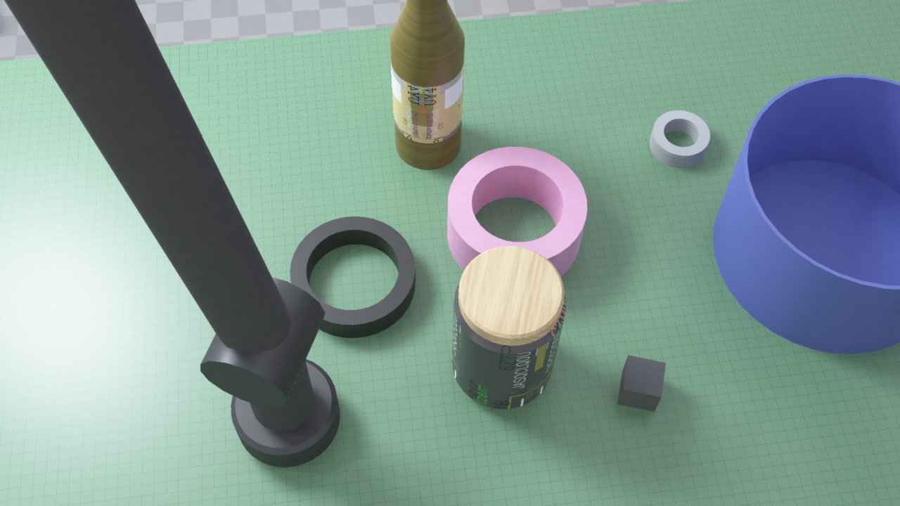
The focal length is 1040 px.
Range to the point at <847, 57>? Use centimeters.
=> The point at <847, 57> sits about 101.1 centimetres away.
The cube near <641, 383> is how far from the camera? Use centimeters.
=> The depth is 80.2 centimetres.
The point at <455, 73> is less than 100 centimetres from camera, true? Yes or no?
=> yes
